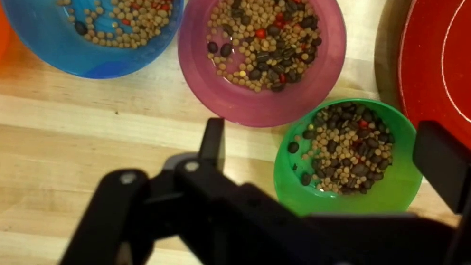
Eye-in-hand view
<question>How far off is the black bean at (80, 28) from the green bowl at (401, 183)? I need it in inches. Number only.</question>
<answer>11.4</answer>
